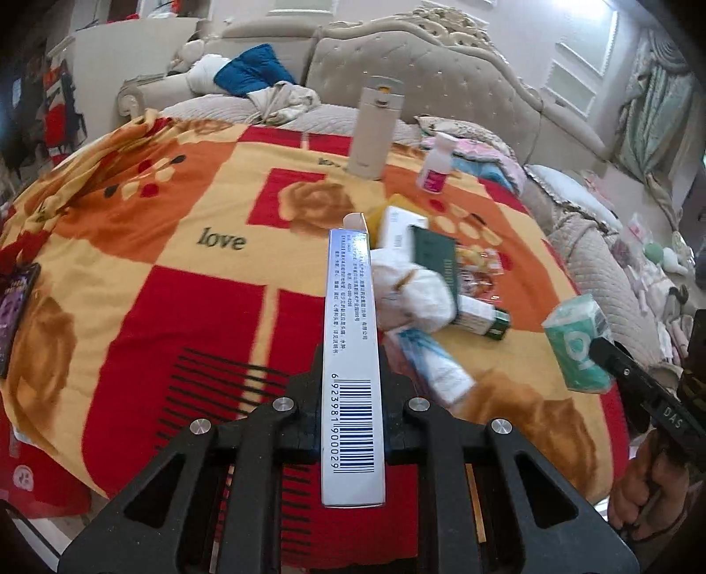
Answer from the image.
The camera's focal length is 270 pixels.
Q1. Does the point at (345, 434) lie farther from the camera than the point at (165, 267)?
[1] No
[2] Yes
A1. [1] No

Q2. closer one? the point at (134, 421) / the point at (564, 307)
[1] the point at (564, 307)
[2] the point at (134, 421)
A2. [2] the point at (134, 421)

Q3. Between the point at (351, 303) and the point at (445, 314), which is at greater depth?
[1] the point at (351, 303)
[2] the point at (445, 314)
A3. [2] the point at (445, 314)

